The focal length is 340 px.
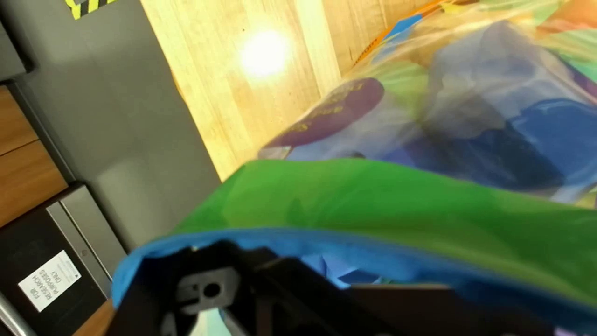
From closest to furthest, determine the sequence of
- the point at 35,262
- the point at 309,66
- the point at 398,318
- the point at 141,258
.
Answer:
1. the point at 398,318
2. the point at 141,258
3. the point at 309,66
4. the point at 35,262

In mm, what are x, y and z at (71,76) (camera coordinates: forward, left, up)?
(1879, 1250, 507)

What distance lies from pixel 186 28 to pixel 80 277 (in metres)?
2.385

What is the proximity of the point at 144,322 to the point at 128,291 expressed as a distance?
0.013 metres

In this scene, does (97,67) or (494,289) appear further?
(97,67)

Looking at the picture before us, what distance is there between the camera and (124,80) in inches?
68.59

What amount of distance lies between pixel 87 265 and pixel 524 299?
2655mm

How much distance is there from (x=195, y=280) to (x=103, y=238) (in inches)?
102.61

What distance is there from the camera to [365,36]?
316 mm

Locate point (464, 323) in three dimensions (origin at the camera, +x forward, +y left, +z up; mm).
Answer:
(82, -40, -37)

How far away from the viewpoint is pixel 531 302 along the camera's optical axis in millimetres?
82

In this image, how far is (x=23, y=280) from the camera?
191.6 centimetres

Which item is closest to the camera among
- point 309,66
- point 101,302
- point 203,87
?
point 309,66

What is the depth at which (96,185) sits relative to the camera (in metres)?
2.254

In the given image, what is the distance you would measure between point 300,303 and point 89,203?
258.2 centimetres

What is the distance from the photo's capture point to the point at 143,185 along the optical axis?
2.084m

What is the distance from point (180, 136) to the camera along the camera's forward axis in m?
1.780

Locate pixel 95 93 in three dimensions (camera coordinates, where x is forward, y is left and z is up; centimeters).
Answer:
(186.4, 110.6, 41.2)

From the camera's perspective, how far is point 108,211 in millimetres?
2342

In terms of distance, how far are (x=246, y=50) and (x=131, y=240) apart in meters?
2.441

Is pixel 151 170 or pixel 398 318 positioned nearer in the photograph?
pixel 398 318

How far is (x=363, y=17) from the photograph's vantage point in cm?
30.8

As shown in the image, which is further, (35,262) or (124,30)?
(35,262)
